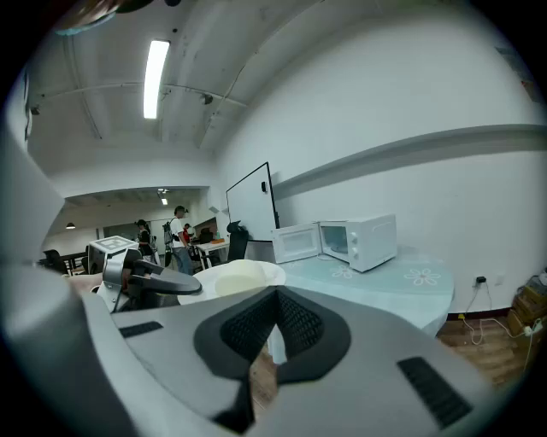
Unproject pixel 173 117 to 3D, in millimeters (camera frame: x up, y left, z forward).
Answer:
(2131, 2092, 1834)

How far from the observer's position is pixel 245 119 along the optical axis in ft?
6.21

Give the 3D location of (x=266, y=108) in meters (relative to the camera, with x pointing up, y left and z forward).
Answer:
(1.587, 0.128, 1.503)

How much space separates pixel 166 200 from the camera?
4.95 metres

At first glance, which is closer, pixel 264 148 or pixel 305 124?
pixel 305 124

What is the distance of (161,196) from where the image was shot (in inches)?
187.71

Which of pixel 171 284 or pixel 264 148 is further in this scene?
pixel 264 148

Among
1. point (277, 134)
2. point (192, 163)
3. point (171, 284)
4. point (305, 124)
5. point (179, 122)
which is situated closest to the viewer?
point (171, 284)

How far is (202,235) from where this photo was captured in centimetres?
338.2

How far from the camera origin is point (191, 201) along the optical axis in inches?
201.27

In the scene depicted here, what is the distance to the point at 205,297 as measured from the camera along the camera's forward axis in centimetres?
16.4

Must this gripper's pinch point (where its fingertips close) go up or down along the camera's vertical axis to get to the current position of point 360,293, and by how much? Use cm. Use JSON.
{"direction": "down", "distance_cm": 23.1}

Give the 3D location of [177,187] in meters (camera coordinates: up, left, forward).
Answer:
(0.760, 2.258, 2.526)

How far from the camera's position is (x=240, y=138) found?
2.05 m

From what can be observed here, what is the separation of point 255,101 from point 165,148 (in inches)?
94.53

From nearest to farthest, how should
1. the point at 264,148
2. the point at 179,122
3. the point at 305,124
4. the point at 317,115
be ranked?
1. the point at 317,115
2. the point at 305,124
3. the point at 264,148
4. the point at 179,122

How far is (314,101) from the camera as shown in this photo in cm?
99.9

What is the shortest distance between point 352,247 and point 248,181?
1511 millimetres

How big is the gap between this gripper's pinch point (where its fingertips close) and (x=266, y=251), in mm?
2116

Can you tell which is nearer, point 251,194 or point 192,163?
point 251,194

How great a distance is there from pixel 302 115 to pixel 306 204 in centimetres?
97.5

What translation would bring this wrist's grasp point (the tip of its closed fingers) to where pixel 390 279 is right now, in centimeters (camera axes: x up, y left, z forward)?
(-20.3, -50.1, 31.1)

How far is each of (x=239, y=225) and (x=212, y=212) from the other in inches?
75.31

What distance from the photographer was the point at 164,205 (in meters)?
4.89

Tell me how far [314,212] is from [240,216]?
3.714 ft

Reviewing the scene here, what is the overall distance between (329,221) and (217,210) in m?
2.88

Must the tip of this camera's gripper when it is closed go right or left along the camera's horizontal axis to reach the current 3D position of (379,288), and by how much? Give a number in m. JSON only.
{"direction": "right", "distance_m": 0.419}
